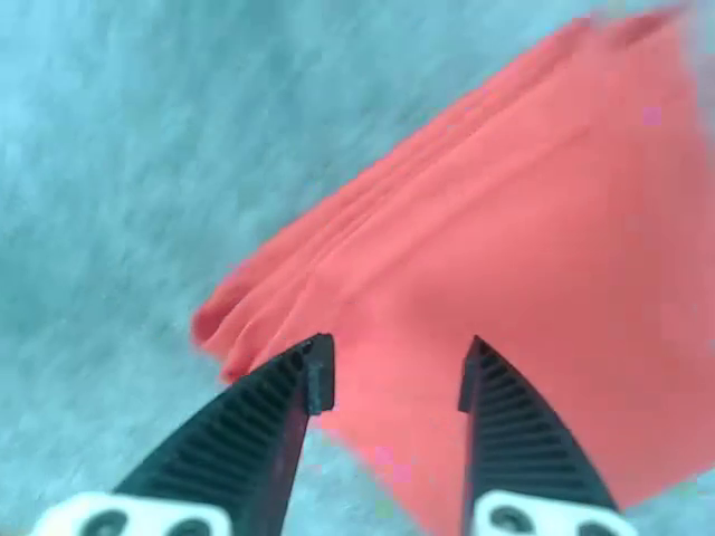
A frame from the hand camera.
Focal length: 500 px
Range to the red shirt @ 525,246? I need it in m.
0.17m

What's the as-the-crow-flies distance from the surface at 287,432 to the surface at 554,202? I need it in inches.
5in

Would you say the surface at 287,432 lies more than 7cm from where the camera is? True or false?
true

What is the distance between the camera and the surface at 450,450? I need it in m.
0.22m

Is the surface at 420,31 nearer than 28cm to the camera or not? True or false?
true

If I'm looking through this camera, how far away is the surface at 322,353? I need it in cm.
12cm

